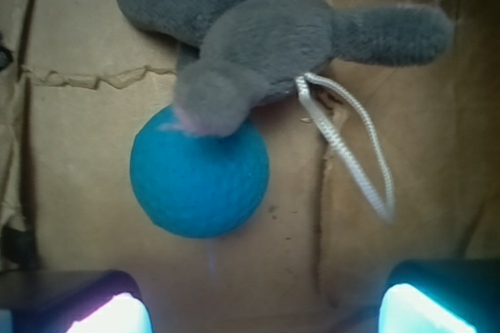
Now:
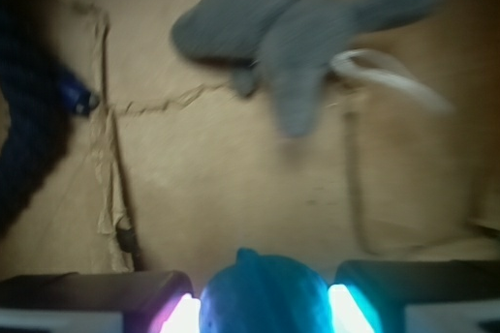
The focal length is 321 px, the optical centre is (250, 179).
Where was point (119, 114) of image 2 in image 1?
[36, 83]
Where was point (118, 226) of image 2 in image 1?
[9, 225]
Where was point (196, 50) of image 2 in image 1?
[136, 16]
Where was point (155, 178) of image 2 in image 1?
[69, 172]
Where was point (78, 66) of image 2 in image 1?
out of view
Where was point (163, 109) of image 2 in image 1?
[92, 87]
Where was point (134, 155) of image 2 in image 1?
[46, 138]
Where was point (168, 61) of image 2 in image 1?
[109, 28]
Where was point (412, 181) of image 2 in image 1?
[381, 224]
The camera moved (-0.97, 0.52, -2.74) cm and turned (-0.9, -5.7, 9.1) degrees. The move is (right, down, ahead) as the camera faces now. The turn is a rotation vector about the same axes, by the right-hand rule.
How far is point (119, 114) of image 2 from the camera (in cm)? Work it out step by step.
In image 1: (36, 83)
Lens distortion: too large to triangulate
Depth: about 14.0 cm
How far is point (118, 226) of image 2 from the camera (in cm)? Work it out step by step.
In image 1: (9, 225)
Lens distortion: too large to triangulate
Depth: about 13.6 cm
